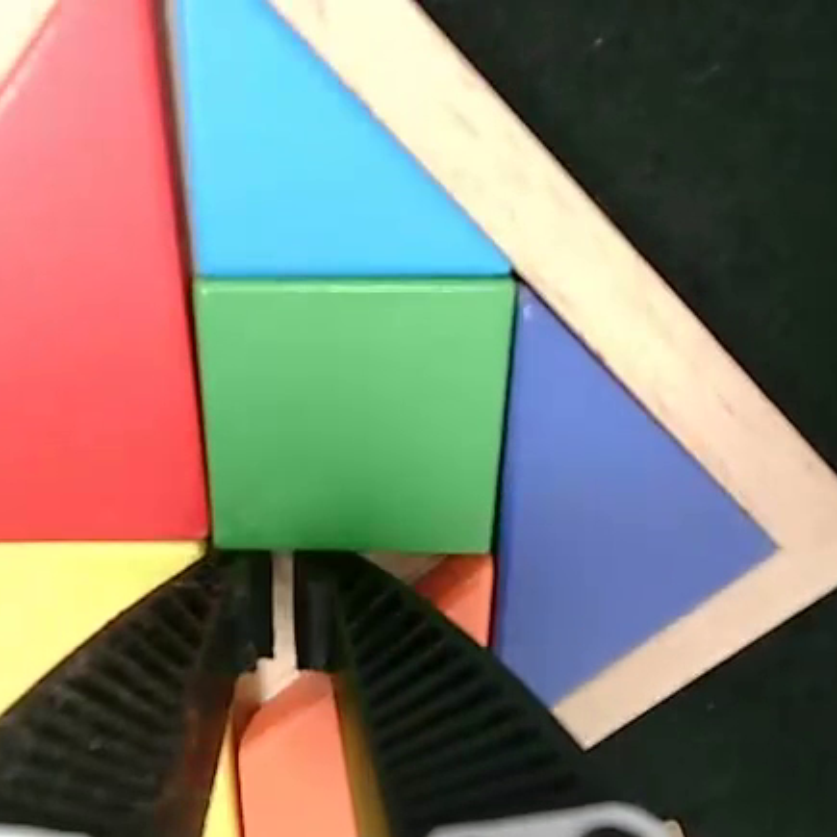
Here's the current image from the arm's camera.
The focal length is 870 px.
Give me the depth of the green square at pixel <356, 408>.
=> The green square at pixel <356, 408> sits about 11.8 cm away.
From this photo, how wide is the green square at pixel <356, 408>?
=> About 4.0 cm.
